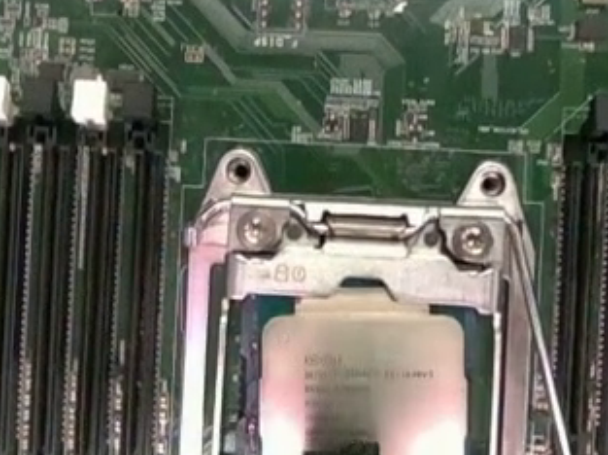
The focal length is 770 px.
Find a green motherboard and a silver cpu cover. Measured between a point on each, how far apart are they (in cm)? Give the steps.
Green motherboard: at (280, 34), depth ~ 17.2 cm
Silver cpu cover: at (364, 360), depth ~ 16.2 cm
Gap across the image ~ 7.2 cm
Depth gap = 17.2 - 16.2 = 1.0 cm
Total distance = sqrt(gap across the image**2 + depth gap**2) = sqrt(7.2**2 + 1.0**2) = 7.3 cm
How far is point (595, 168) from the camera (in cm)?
16.5
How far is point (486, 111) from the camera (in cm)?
17.1
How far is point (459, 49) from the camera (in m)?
0.171
